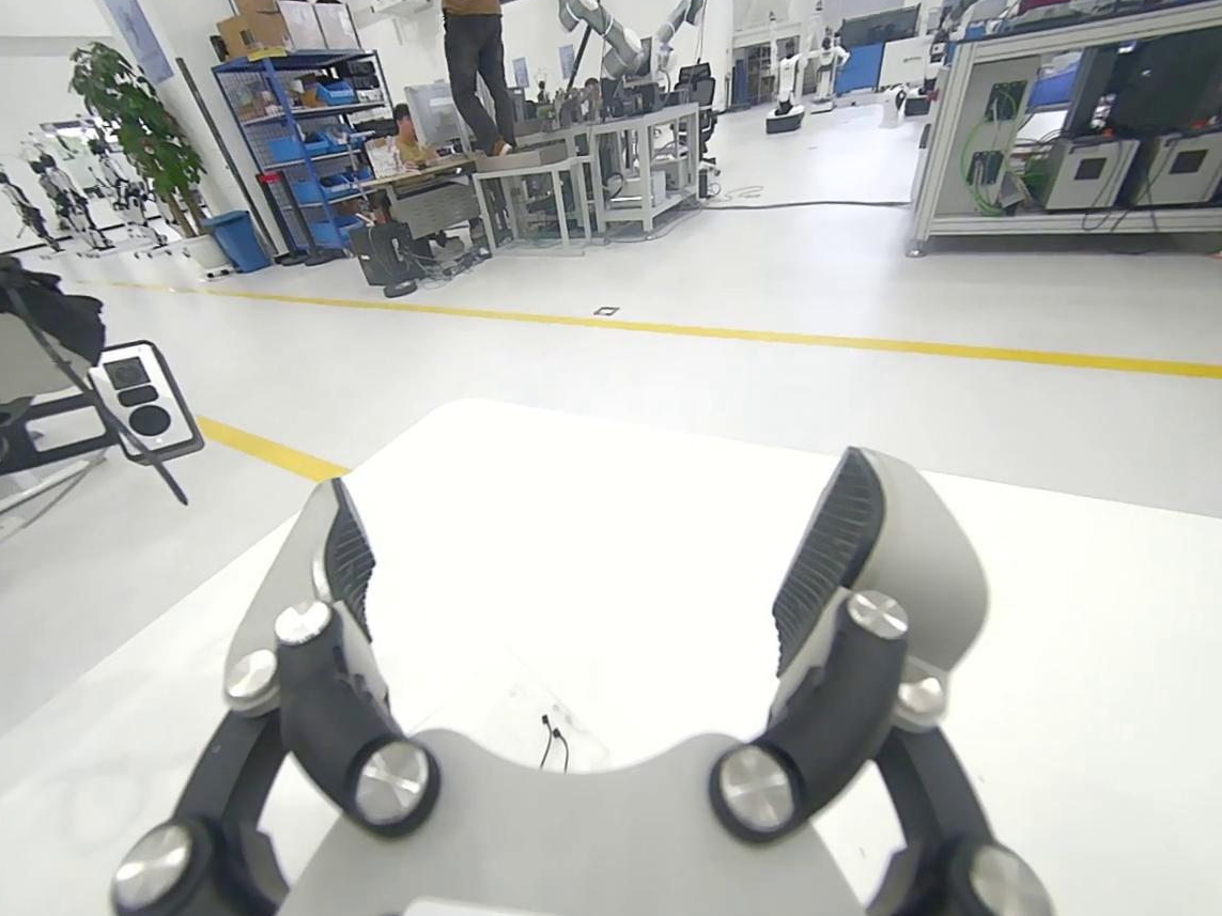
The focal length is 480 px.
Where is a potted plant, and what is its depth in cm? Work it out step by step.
Position in the image: (117, 94)
Edge pixels: (124, 153), (172, 115)
Apparent size = sqrt((172 - 124)^2 + (153 - 115)^2) = 61 px
Physical size ≈ 53.1 cm
Distance = focal length * physical size / apparent size = 480 * 53.1 / 61 = 417.8 cm
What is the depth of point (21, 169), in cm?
474.1
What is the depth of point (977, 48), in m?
2.127
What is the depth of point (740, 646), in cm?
32.6
